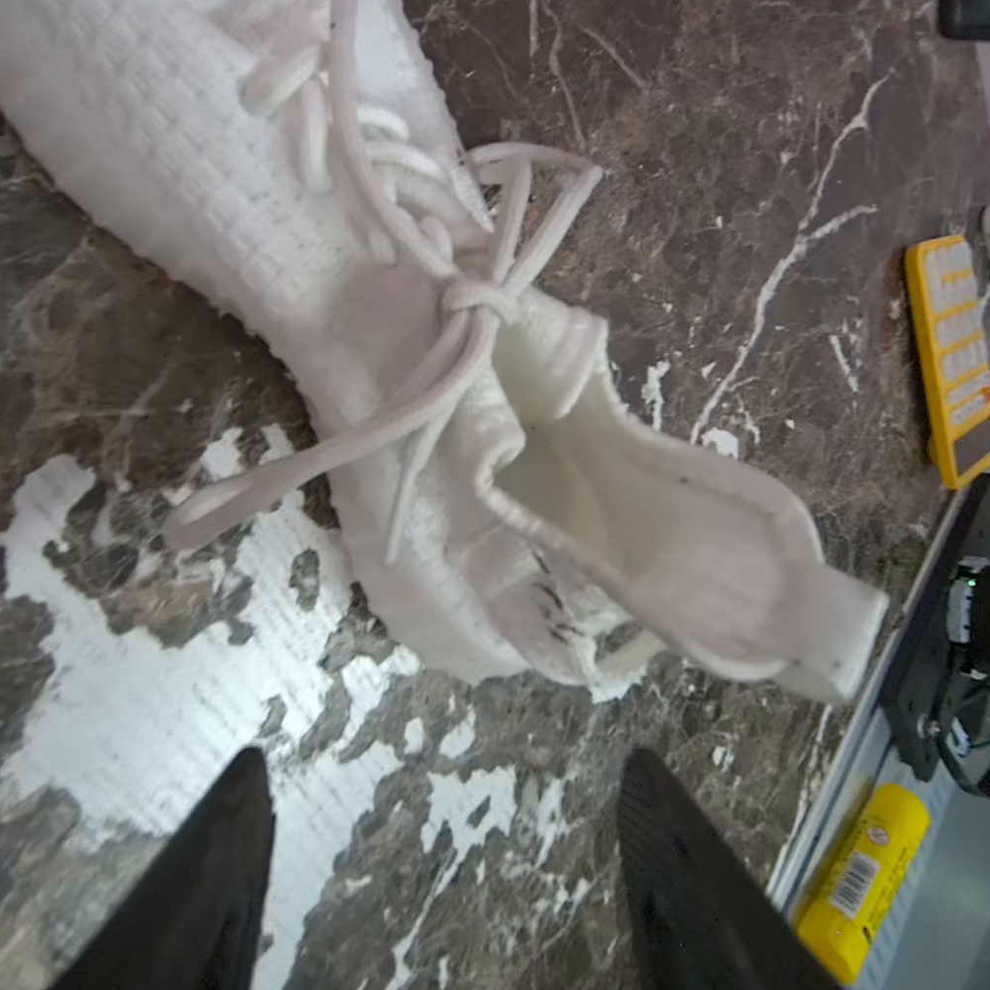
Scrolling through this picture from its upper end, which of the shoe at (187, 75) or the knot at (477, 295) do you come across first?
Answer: The shoe
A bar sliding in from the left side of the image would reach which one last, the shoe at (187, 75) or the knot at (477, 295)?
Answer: The knot
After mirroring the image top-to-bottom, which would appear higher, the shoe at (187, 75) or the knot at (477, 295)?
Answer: The knot
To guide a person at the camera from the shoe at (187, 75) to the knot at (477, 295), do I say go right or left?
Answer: Right
